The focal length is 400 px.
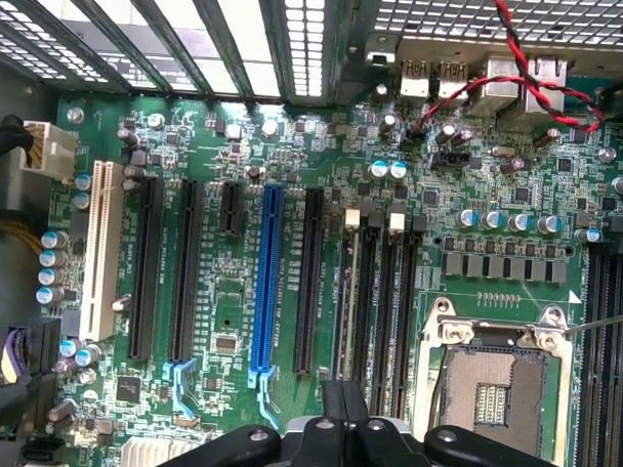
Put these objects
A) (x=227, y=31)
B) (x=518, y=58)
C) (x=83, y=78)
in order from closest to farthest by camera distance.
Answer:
(x=518, y=58) → (x=227, y=31) → (x=83, y=78)

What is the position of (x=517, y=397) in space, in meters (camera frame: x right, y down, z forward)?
(0.103, 0.082, 0.198)

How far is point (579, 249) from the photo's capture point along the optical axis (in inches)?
7.97

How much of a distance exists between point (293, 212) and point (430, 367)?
10.4 centimetres

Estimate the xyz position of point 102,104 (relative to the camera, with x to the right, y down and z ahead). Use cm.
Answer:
(-10.7, -6.6, 20.7)

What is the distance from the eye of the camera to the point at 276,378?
0.201 meters

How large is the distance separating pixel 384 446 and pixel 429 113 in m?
0.135

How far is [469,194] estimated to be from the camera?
20.4 cm

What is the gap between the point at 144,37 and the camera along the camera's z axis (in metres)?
0.152

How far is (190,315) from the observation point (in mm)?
200

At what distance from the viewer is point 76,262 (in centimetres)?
20.3

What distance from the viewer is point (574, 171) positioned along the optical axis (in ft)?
0.670

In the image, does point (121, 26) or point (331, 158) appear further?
point (331, 158)

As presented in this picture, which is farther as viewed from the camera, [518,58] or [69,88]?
[69,88]

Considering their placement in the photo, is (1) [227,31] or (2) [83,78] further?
(2) [83,78]

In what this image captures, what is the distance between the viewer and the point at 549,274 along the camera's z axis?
19.6cm

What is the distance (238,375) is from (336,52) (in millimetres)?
155

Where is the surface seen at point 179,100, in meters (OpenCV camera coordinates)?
(-0.068, -0.068, 0.208)

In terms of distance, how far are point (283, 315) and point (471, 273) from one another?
9.5 centimetres

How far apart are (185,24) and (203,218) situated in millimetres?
92

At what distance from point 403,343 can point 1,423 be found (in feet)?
0.547

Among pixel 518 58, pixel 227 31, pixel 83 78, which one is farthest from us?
pixel 83 78

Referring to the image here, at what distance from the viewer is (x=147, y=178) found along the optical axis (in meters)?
0.195
